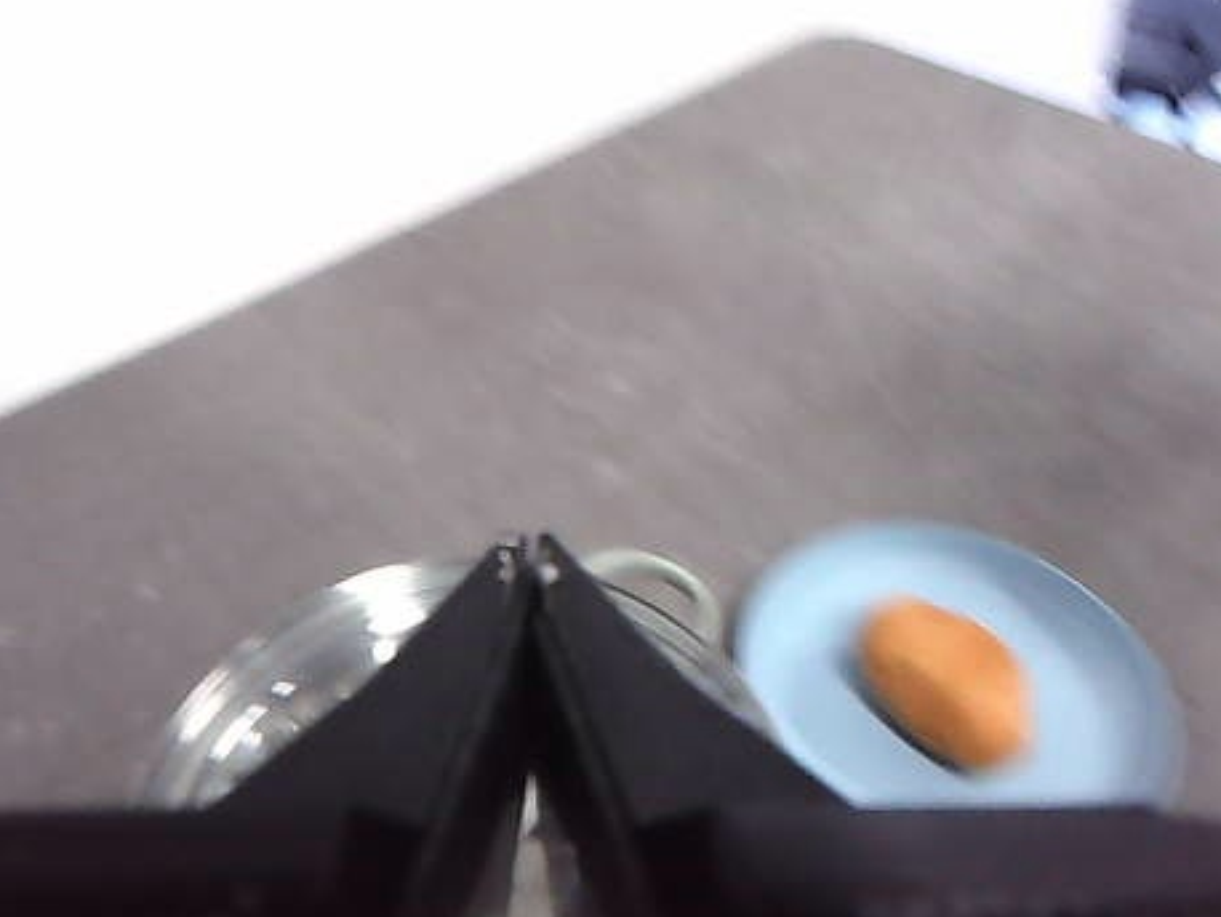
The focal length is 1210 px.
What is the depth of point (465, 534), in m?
0.708
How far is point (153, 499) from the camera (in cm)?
75.3
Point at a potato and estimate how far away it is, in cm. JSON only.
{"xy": [947, 683], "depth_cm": 55.5}
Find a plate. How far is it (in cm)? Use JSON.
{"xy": [1067, 622], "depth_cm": 61.8}
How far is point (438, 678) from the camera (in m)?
0.096
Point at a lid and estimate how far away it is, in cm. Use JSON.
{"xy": [307, 689], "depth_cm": 48.3}
